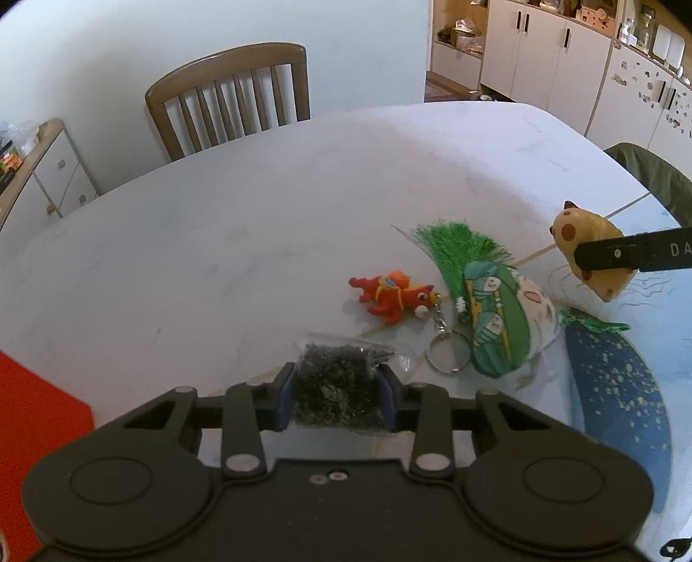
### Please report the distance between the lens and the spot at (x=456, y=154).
~31.6 centimetres

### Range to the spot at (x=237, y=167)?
~31.4 centimetres

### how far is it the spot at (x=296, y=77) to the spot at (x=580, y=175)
~75.1 centimetres

